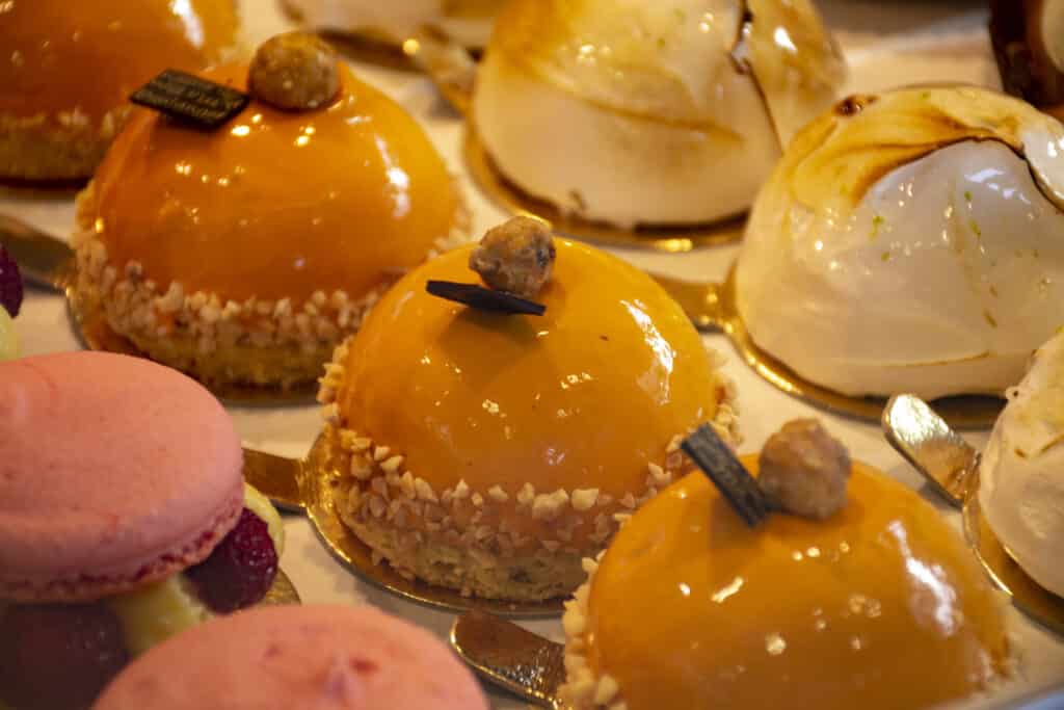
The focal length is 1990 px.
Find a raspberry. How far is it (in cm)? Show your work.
Position in the image: (237, 568)
Edge pixels: (211, 609), (265, 523)
Size in pixels = √((265 − 211)² + (609 − 523)²) = 102 px
True size ≈ 1.8 cm
Depth = focal length × true size / size in pixels = 1990 × 1.8 / 102 = 35.1 cm
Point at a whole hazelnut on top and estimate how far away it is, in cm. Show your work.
Position in the image: (805, 470)
Edge pixels: (783, 425), (829, 517)
Size in pixels = √((829 − 783)² + (517 − 425)²) = 103 px
True size ≈ 1.7 cm
Depth = focal length × true size / size in pixels = 1990 × 1.7 / 103 = 32.8 cm
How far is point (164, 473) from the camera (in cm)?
33.2
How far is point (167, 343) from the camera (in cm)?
46.9
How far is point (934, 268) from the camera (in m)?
0.461
